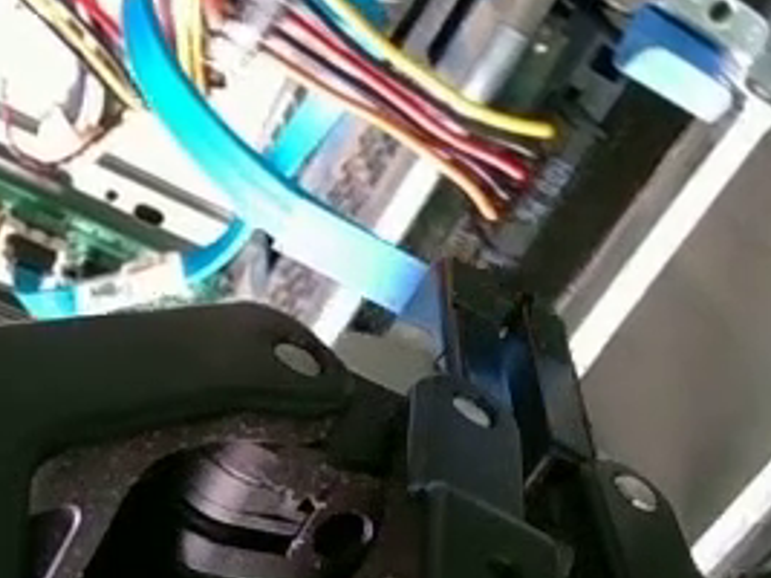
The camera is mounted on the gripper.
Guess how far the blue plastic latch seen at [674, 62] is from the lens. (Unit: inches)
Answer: approx. 6.3 inches
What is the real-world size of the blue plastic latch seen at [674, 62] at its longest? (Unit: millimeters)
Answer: approx. 17 millimeters
